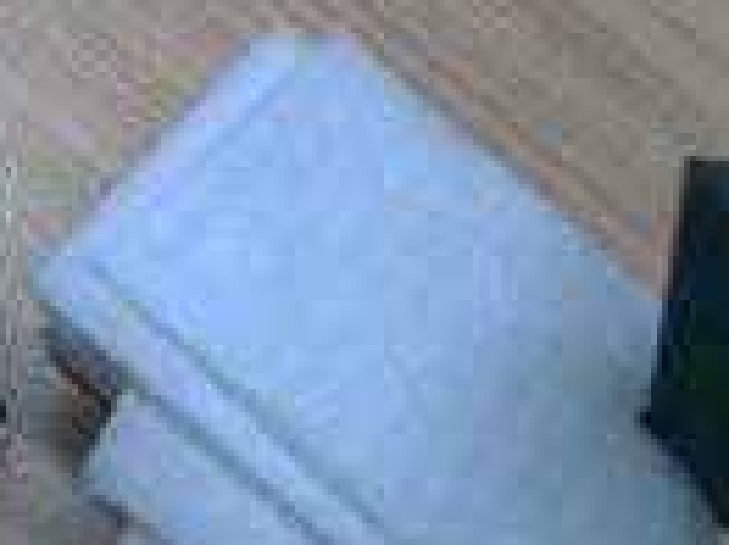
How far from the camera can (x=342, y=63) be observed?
0.12 metres

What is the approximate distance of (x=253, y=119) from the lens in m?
0.12

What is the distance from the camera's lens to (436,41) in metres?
0.14

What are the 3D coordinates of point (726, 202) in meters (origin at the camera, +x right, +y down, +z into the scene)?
(0.025, -0.005, 0.088)

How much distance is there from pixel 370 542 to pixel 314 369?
15 mm

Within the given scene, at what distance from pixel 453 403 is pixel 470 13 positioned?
0.166 feet

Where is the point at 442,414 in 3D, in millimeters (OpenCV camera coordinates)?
(6, 12, 107)

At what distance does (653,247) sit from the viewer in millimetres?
133

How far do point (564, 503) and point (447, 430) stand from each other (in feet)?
0.04

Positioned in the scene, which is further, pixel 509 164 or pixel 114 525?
pixel 509 164

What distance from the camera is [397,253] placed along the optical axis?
113 mm

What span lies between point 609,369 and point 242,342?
3.0cm

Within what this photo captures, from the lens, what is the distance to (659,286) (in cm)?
13.1

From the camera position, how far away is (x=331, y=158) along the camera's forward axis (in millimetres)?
116

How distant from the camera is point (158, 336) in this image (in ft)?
0.34

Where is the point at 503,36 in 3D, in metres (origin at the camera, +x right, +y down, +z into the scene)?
(0.015, -0.027, 0.137)

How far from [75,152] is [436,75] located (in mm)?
41

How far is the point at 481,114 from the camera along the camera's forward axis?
134mm
